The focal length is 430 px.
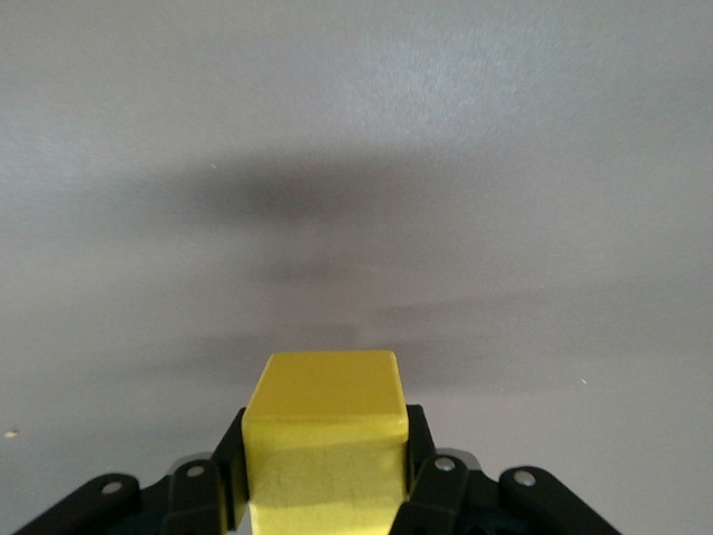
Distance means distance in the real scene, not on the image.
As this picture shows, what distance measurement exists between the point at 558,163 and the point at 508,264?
50 mm

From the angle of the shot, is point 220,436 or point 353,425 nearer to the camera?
point 353,425

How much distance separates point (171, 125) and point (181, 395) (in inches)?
5.49

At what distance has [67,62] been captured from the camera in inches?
7.36

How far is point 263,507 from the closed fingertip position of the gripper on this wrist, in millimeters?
39

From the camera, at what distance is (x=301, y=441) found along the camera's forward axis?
0.13 m

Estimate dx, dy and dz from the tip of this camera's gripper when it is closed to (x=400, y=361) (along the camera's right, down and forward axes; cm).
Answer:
(3.2, -1.2, 5.7)

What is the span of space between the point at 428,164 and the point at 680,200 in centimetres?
11.6

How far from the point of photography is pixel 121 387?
233 millimetres

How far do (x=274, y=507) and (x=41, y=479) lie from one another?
20.8cm

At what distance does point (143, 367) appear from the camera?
0.23 metres

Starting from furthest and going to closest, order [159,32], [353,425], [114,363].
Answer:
[114,363]
[159,32]
[353,425]

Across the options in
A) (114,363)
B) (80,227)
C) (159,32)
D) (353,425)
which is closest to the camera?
(353,425)

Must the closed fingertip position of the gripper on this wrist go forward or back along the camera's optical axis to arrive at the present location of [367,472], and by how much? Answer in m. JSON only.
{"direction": "back", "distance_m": 0.034}

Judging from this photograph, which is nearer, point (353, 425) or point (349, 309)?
point (353, 425)

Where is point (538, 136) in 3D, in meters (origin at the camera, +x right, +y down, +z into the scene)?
(0.079, -0.058, 0.188)

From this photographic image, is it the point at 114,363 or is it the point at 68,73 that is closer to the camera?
the point at 68,73

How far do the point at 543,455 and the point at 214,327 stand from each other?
7.48 inches

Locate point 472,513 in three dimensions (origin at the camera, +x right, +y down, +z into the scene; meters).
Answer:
(0.027, 0.059, 0.103)

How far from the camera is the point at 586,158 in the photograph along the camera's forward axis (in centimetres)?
19.0

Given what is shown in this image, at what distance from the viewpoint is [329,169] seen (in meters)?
0.20

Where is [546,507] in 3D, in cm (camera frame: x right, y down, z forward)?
(4.2, 5.3, 9.5)

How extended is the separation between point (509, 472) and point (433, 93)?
14.8 centimetres

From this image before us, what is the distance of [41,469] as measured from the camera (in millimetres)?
251

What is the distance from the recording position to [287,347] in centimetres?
22.2

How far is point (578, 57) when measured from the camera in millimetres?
179

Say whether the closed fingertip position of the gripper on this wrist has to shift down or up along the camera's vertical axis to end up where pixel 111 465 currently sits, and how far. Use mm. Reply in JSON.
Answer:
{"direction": "down", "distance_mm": 54}
